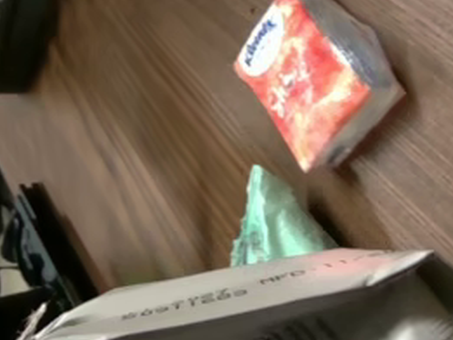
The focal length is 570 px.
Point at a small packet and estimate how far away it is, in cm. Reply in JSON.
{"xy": [313, 68], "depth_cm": 24.7}
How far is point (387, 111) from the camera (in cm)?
25.3
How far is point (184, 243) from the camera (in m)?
0.386
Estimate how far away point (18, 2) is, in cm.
48.4
